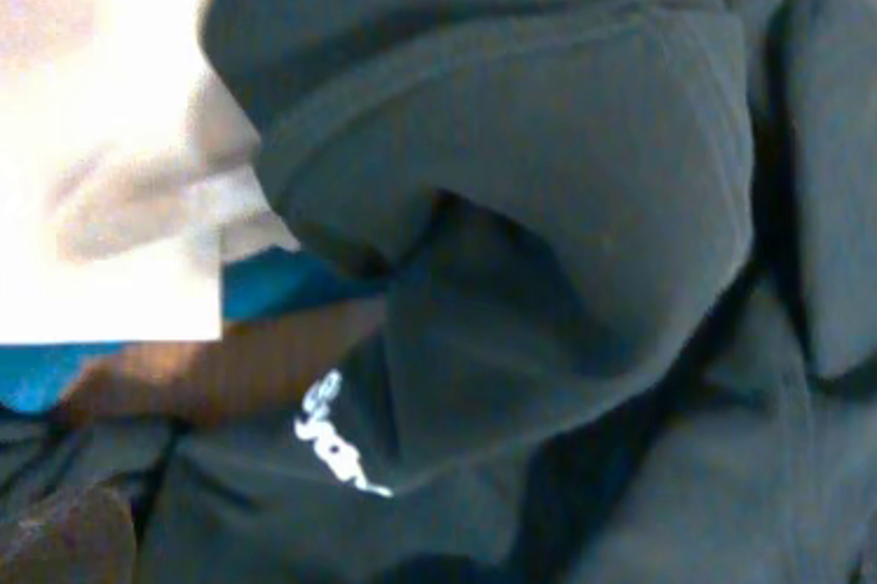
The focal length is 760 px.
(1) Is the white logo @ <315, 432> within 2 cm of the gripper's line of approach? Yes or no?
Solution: No
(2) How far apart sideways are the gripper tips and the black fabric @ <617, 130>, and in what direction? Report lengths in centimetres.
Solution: 2.3 cm to the right
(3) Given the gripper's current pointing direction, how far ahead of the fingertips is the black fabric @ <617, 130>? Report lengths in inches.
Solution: 3.1 in
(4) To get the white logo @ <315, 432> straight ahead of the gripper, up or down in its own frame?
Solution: Down
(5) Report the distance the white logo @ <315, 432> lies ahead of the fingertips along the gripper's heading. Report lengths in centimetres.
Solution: 7.0 cm
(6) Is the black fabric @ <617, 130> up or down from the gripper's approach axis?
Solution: Up
